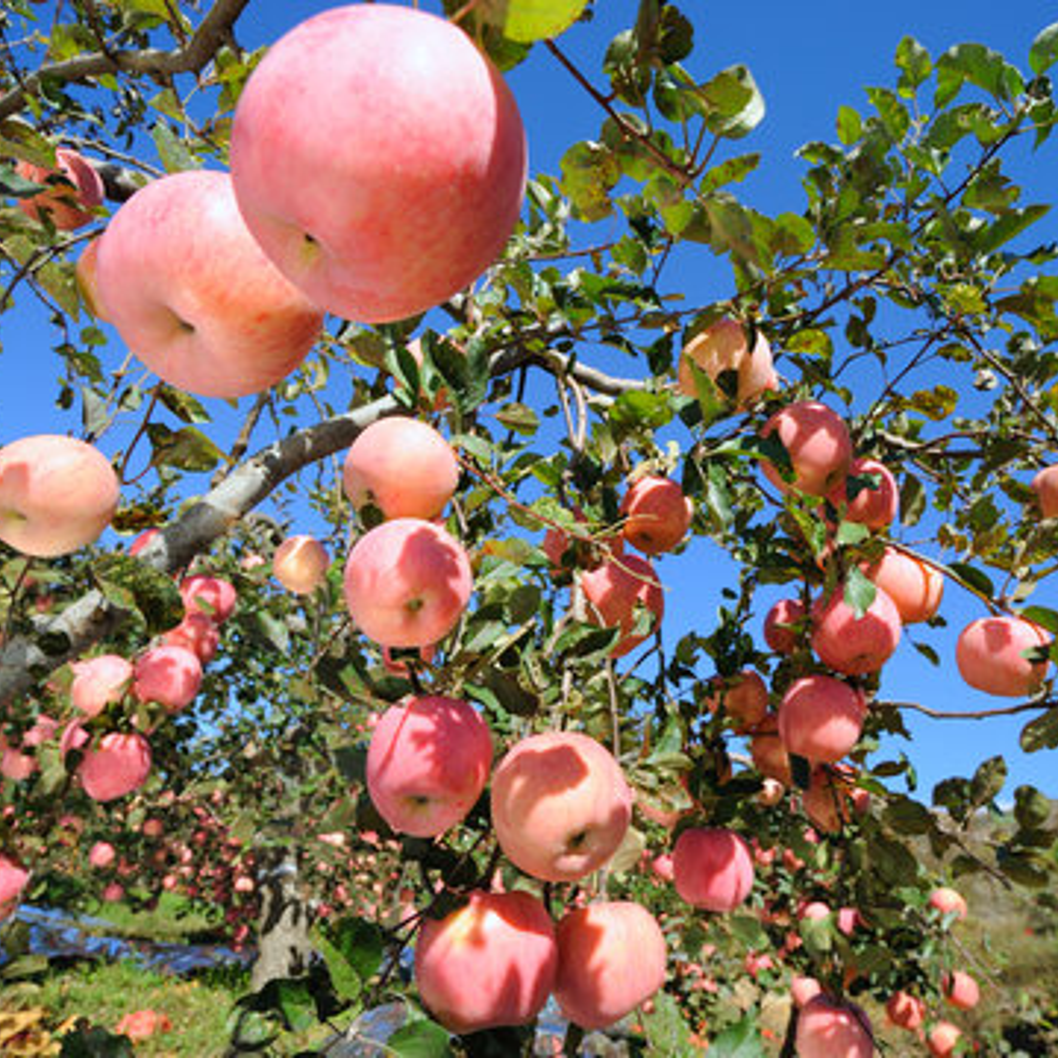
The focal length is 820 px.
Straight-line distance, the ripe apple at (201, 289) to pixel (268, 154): 6.7 cm.
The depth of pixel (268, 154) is 23.2 cm.
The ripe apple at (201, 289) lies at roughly 27.8 cm from the camera.
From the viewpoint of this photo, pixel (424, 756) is 36.7 cm away.
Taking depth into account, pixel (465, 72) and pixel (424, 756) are 27.2 cm apart.
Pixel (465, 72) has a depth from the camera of 24.0 cm.
